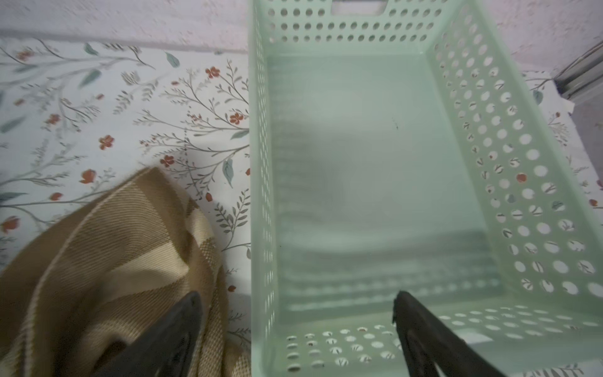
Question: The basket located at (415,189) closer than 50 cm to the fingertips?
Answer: yes

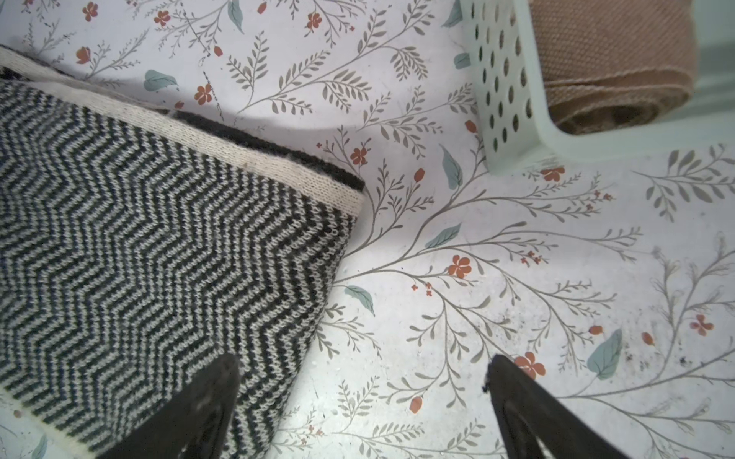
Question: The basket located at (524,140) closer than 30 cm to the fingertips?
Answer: yes

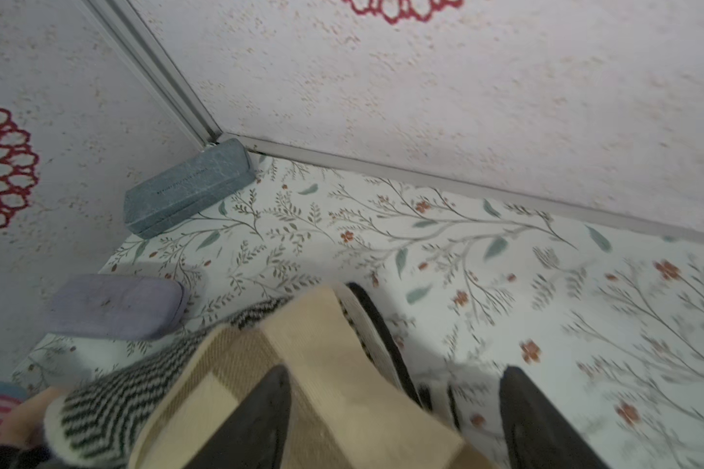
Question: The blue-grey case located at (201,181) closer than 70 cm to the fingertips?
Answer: yes

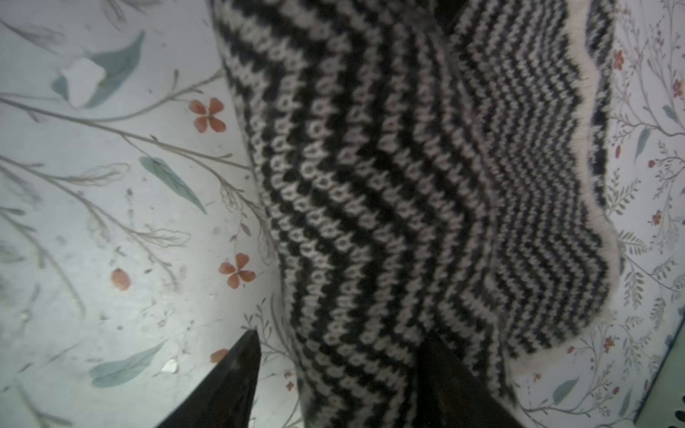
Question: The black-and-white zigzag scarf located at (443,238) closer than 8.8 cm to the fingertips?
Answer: yes

